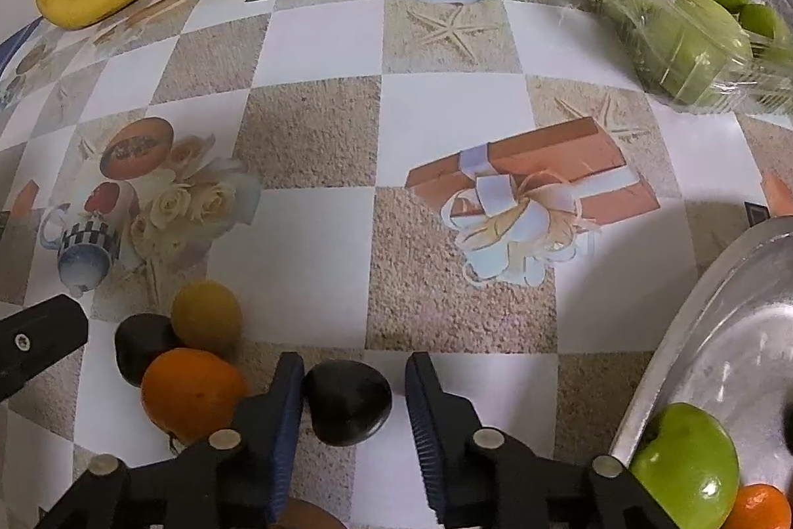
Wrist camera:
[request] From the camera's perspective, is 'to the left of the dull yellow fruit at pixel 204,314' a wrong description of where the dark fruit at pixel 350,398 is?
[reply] yes
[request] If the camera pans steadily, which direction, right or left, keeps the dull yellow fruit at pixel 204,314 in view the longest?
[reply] left
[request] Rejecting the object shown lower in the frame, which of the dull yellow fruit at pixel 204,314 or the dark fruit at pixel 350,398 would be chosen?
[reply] the dull yellow fruit
